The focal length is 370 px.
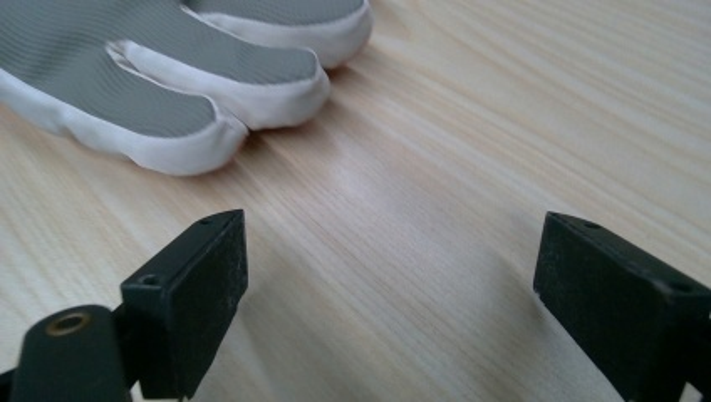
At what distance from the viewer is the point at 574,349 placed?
9.9 cm

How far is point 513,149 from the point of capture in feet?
0.427

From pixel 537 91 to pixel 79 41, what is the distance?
0.163 meters

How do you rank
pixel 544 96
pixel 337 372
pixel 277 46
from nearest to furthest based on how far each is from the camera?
pixel 337 372 < pixel 277 46 < pixel 544 96

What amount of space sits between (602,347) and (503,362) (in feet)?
0.110

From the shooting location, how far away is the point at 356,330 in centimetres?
10.0

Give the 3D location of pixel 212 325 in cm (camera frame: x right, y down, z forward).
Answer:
(-2.8, 2.4, 7.1)

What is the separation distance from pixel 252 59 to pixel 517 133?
0.096 metres

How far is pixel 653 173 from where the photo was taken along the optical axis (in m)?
0.127

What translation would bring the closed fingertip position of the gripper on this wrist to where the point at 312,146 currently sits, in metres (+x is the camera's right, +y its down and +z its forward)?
(-0.024, -0.026, 0.017)

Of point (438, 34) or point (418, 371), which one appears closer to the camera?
point (418, 371)

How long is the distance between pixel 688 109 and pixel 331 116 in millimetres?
138

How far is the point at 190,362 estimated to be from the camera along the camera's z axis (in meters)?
0.063

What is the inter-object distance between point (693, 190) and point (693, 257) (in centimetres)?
2.6

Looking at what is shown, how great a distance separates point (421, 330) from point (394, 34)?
123 millimetres

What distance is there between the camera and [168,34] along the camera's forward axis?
0.383ft

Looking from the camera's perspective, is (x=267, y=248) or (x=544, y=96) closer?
(x=267, y=248)

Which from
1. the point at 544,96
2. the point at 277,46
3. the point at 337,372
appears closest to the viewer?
the point at 337,372

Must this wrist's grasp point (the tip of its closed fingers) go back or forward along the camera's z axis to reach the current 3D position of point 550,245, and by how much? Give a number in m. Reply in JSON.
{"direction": "back", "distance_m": 0.029}

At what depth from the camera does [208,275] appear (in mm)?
69

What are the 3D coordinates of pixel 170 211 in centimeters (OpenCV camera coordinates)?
(-5.9, 0.4, 11.7)

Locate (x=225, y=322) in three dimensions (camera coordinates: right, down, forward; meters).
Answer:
(-0.027, 0.026, 0.077)

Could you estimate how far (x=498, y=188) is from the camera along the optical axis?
123 mm

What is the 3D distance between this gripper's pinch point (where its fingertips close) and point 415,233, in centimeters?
1.1

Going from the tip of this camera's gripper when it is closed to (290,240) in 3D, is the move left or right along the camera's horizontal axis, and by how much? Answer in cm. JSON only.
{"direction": "left", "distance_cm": 2.9}

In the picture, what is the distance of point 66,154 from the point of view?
4.99 inches

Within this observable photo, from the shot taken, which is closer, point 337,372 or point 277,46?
point 337,372
